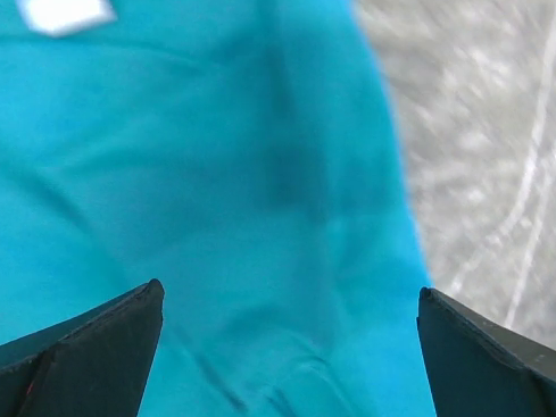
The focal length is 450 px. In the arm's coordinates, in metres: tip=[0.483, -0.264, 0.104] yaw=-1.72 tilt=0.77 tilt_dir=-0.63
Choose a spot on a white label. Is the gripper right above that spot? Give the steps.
White label: at (59, 9)
Going straight down, the gripper lands at: (230, 247)
Gap right in the image: about -0.065 m
Gap up in the image: about 0.101 m
Image right, in the arm's axes = (cos(yaw), sin(yaw)) = (cos(-1.72), sin(-1.72)) = (-0.149, -0.989)
Image up, in the arm's axes = (-sin(yaw), cos(yaw)) = (0.989, -0.149)
Move = gap right * image right + gap up * image up = -0.065 * (-0.149, -0.989) + 0.101 * (0.989, -0.149) = (0.110, 0.049) m
Goal = tip + move = (0.483, -0.264) + (0.110, 0.049) = (0.593, -0.215) m
Distance to move = sqrt(0.110^2 + 0.049^2) = 0.120 m
Lined up (within 0.02 m)? 0.120 >= 0.02, so no
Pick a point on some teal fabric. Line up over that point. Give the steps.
Teal fabric: at (200, 142)
Going straight down, the gripper lands at: (230, 247)
Gap right in the image: about -0.013 m
Gap up in the image: about 0.051 m
Image right, in the arm's axes = (cos(yaw), sin(yaw)) = (cos(-1.72), sin(-1.72)) = (-0.149, -0.989)
Image up, in the arm's axes = (-sin(yaw), cos(yaw)) = (0.989, -0.149)
Move = gap right * image right + gap up * image up = -0.013 * (-0.149, -0.989) + 0.051 * (0.989, -0.149) = (0.052, 0.005) m
Goal = tip + move = (0.483, -0.264) + (0.052, 0.005) = (0.535, -0.259) m
Distance to move = sqrt(0.052^2 + 0.005^2) = 0.052 m
Already lined up (within 0.02 m)? 0.052 >= 0.02, so no
